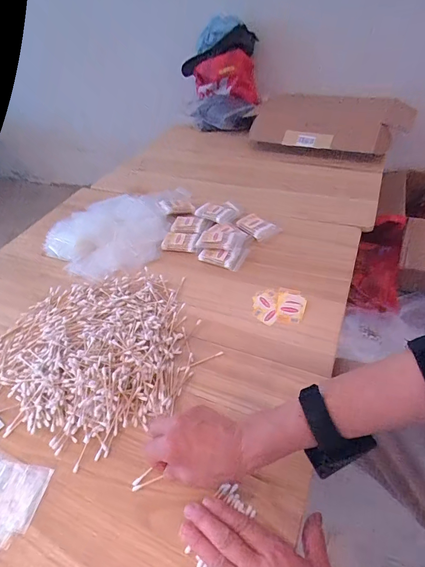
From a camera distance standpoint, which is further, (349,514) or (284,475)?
(349,514)

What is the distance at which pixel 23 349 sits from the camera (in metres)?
0.556

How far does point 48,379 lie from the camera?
1.580 ft

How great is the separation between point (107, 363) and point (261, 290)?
0.300 metres

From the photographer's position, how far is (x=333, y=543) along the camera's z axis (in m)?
0.741

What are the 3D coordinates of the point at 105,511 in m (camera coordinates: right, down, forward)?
(-0.123, 0.261, 0.382)

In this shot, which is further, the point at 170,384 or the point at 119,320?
the point at 119,320

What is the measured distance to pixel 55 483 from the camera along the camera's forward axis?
0.405 m

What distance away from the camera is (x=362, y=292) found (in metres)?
1.143

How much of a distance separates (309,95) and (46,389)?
1.158 m

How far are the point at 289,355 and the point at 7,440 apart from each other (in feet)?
1.350

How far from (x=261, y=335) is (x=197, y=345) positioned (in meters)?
0.105

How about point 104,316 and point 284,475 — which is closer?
point 284,475

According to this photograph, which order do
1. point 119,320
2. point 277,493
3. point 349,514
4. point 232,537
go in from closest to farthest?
point 232,537
point 277,493
point 119,320
point 349,514

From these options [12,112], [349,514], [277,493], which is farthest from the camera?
[12,112]

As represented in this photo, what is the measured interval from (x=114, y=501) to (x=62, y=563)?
70mm

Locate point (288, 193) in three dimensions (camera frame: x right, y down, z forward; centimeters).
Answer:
(19.5, -23.0, 85.8)

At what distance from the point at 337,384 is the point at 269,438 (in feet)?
0.276

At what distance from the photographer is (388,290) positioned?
3.767 ft

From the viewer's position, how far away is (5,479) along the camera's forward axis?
0.412 m

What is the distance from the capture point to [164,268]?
681mm

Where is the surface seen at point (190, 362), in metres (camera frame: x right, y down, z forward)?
(-0.033, 0.122, 0.513)

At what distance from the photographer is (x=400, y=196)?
1.117 meters
